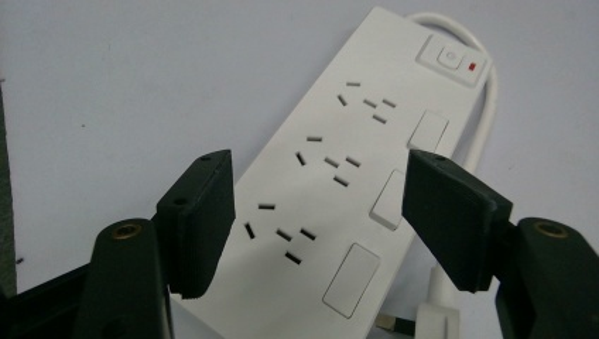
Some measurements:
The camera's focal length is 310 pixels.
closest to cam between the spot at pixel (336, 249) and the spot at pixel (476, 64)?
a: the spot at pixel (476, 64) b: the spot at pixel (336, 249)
b: the spot at pixel (336, 249)
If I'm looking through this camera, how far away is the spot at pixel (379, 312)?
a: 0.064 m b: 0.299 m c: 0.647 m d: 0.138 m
d: 0.138 m
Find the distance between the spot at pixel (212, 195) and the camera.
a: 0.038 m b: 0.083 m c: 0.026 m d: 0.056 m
b: 0.083 m
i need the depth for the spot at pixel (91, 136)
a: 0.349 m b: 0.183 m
b: 0.183 m
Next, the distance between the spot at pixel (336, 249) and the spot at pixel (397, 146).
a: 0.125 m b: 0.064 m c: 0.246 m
b: 0.064 m
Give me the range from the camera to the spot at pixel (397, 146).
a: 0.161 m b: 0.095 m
a: 0.161 m
